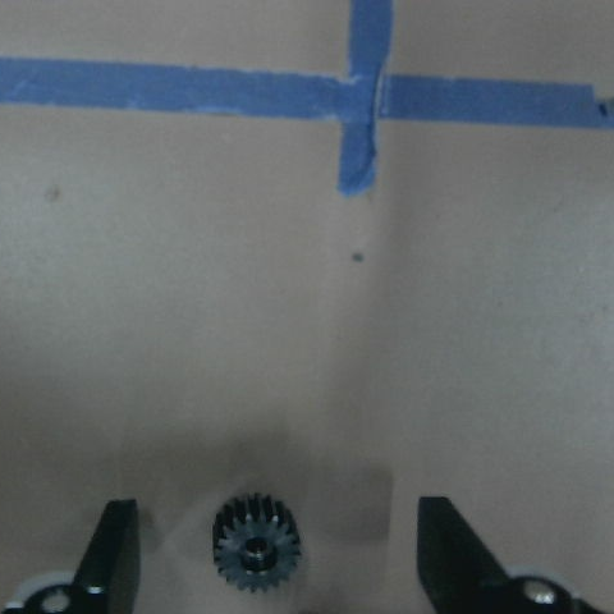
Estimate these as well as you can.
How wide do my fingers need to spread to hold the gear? 2.1 cm
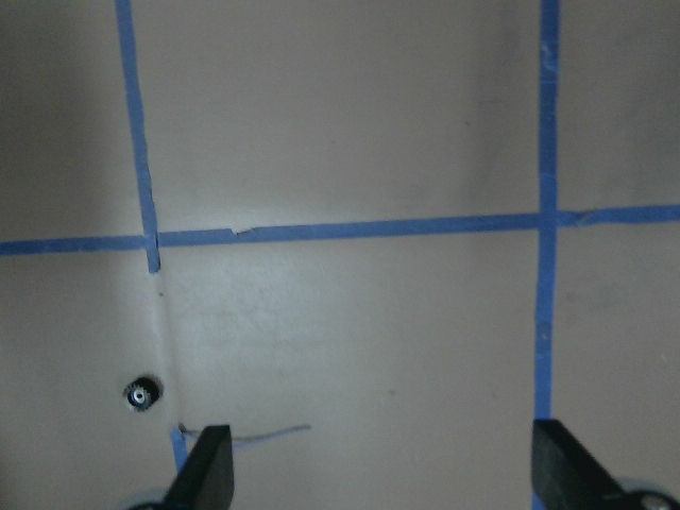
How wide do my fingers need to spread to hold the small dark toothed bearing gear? 2.5 cm
